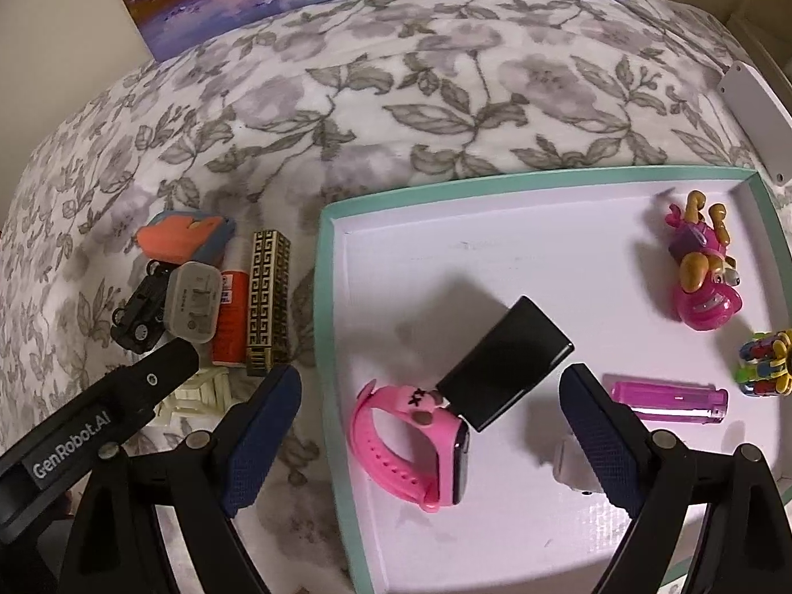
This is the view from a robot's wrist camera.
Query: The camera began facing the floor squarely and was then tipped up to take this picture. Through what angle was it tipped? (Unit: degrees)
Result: around 16 deg
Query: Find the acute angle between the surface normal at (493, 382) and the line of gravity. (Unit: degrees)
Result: around 6 deg
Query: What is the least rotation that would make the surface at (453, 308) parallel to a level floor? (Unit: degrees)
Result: around 1 deg
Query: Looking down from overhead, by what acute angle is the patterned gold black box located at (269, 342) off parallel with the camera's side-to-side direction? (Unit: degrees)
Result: around 88 deg
